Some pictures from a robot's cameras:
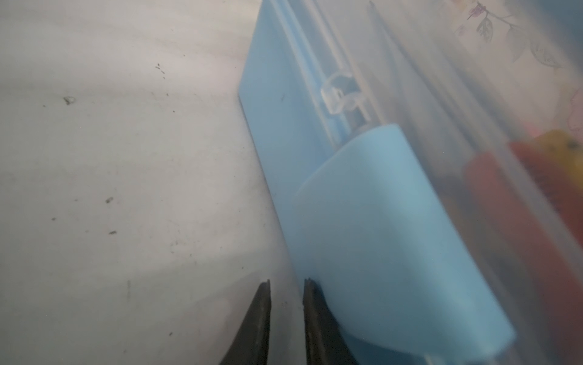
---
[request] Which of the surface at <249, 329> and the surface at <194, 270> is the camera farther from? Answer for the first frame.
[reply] Out of the surface at <249, 329> and the surface at <194, 270>, the one further from the camera is the surface at <194, 270>.
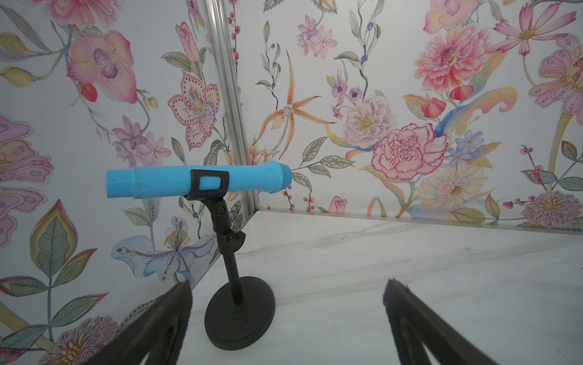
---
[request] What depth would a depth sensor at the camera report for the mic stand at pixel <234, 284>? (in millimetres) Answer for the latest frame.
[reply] Measured from the camera, the mic stand at pixel <234, 284> is 315 mm away.
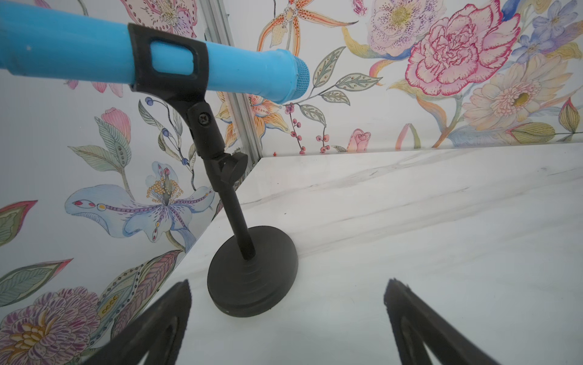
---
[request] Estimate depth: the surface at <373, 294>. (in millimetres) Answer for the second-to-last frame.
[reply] In camera coordinates, the surface at <373, 294> has a depth of 341 mm.
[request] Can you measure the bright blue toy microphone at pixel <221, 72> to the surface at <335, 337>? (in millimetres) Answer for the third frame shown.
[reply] Measured in 3D, the distance from the bright blue toy microphone at pixel <221, 72> to the surface at <335, 337> is 233 mm.
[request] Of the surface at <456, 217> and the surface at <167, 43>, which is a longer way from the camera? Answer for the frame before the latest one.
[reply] When the surface at <456, 217> and the surface at <167, 43> are compared by camera distance, the farther is the surface at <456, 217>.
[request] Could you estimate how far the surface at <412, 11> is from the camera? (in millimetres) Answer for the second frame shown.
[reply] As far as I can tell, the surface at <412, 11> is 406 mm from the camera.
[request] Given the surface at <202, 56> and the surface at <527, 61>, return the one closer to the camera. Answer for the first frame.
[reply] Depth-wise, of the surface at <202, 56> and the surface at <527, 61>, the nearer is the surface at <202, 56>.
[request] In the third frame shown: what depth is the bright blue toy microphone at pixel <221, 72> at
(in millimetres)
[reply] The estimated depth of the bright blue toy microphone at pixel <221, 72> from the camera is 162 mm.
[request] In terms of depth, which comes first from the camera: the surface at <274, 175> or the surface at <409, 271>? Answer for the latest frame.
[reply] Measured from the camera, the closer of the surface at <274, 175> and the surface at <409, 271> is the surface at <409, 271>.
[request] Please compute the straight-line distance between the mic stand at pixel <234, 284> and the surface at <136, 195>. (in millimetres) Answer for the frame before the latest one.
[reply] distance from the mic stand at pixel <234, 284> to the surface at <136, 195> is roughly 190 mm
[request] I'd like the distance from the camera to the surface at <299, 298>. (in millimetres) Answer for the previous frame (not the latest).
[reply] The surface at <299, 298> has a depth from the camera of 350 mm.
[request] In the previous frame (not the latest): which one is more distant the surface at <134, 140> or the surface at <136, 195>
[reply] Ranking the surface at <134, 140> and the surface at <136, 195> by depth, the farther comes out as the surface at <134, 140>.
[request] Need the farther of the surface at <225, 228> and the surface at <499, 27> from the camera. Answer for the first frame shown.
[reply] Seen from the camera, of the surface at <225, 228> and the surface at <499, 27> the further one is the surface at <499, 27>.
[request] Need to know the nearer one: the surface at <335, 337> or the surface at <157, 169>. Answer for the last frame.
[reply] Comparing the surface at <335, 337> with the surface at <157, 169>, the nearer to the camera is the surface at <335, 337>.
